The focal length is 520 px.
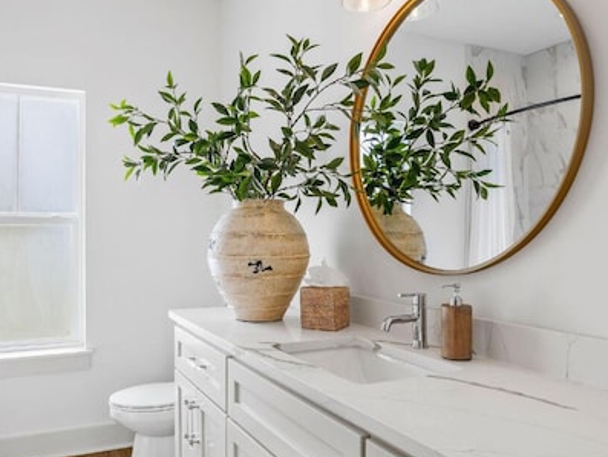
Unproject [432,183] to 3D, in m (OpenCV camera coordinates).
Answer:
(0.38, -0.13, 1.65)

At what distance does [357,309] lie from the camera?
6.29ft

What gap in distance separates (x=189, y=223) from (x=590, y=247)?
7.42 feet

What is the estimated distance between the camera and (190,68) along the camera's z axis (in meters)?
3.11

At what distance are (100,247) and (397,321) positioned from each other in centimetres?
194

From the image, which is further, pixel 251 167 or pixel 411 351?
pixel 251 167

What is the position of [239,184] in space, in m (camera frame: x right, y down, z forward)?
(-0.22, -0.15, 1.78)

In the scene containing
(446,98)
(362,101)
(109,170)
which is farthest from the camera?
(109,170)

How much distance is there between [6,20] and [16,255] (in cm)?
124

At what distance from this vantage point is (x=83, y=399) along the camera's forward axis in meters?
2.74

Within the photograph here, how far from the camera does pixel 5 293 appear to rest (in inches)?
104

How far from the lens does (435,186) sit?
1637 mm

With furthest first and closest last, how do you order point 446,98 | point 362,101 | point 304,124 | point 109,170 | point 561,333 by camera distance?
point 109,170
point 304,124
point 362,101
point 446,98
point 561,333

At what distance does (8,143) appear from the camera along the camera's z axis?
8.70ft

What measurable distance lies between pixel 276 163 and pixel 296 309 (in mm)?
760

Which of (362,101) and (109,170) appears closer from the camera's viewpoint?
(362,101)

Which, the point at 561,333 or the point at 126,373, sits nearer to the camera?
the point at 561,333

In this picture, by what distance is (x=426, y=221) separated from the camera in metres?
1.66

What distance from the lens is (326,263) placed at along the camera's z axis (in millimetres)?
2177

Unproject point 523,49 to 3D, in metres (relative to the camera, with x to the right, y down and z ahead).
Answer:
(0.53, -0.44, 1.39)

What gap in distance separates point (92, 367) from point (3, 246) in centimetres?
82

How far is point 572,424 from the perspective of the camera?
935 millimetres

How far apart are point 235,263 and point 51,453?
5.79 ft
